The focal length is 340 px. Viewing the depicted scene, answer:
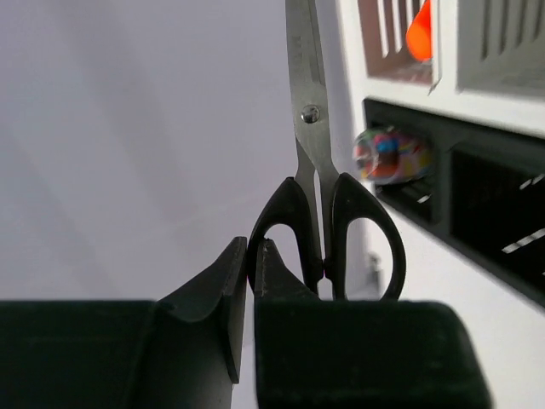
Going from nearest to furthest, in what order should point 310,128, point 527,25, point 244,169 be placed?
point 310,128 < point 527,25 < point 244,169

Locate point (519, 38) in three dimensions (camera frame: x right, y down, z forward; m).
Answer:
(0.146, -0.097, 0.190)

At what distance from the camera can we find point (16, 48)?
16.86 inches

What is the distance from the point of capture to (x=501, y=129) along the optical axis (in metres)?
0.184

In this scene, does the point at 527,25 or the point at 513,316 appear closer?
the point at 527,25

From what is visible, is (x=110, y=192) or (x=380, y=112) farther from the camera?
(x=110, y=192)

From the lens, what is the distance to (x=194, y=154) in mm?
568

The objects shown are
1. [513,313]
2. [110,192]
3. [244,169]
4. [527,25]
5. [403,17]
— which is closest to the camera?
[527,25]

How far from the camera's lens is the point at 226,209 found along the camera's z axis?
63.7cm

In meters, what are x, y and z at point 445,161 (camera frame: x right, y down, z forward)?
(0.124, -0.032, 0.230)

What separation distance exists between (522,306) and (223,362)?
458 mm

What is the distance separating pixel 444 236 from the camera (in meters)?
0.263

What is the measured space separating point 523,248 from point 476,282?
267 millimetres

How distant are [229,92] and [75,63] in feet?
0.722

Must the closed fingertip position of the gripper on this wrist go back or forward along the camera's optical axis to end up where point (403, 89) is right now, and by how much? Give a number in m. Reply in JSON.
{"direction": "forward", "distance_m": 0.094}

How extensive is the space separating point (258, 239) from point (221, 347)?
6.9cm

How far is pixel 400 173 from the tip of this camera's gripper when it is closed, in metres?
0.177

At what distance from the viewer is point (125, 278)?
2.087 ft

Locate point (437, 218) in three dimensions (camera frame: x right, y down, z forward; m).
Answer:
(0.136, 0.008, 0.264)

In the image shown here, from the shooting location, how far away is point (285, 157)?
2.054 feet

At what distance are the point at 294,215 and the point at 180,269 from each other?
22.56 inches

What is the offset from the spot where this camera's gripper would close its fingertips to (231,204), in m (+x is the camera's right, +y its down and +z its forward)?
(-0.061, -0.022, 0.486)

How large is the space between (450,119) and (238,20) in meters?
0.391

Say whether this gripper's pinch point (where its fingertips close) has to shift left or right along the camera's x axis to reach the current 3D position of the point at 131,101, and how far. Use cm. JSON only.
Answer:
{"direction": "left", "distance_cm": 19.7}

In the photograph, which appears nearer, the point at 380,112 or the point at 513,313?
the point at 380,112

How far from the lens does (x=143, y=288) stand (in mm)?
659

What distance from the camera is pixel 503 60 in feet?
0.630
